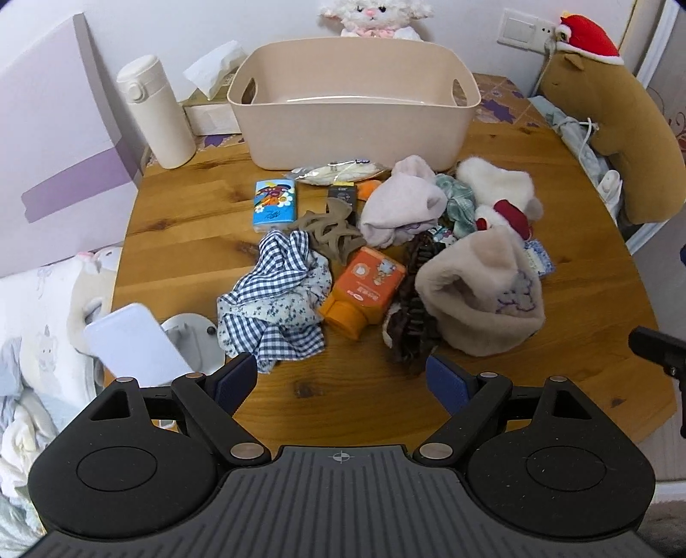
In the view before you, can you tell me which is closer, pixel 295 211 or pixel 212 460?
pixel 212 460

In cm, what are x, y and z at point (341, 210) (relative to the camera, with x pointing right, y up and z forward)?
(0.9, 10.3, 37.4)

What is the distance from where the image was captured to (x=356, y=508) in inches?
1.94

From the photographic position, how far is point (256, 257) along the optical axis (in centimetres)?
39.5

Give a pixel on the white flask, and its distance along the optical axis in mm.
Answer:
(157, 112), 366 mm

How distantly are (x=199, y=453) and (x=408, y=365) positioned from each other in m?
0.288

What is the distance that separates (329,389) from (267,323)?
91mm

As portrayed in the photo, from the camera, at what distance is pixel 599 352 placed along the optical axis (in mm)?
310

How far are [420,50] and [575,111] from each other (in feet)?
1.272

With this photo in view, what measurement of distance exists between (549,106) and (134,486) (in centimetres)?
86.0

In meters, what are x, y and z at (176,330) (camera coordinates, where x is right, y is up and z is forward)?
(-0.180, -0.035, 0.343)

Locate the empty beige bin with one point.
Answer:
(352, 99)

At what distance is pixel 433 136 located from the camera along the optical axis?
0.378 metres

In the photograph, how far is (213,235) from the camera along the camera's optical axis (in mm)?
416

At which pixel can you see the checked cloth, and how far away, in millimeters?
[275, 296], 330 millimeters

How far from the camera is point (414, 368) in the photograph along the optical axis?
1.060 feet

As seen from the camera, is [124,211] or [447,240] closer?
[447,240]

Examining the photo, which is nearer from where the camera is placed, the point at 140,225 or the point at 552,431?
the point at 552,431

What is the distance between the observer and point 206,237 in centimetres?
41.5

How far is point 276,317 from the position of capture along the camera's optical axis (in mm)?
323
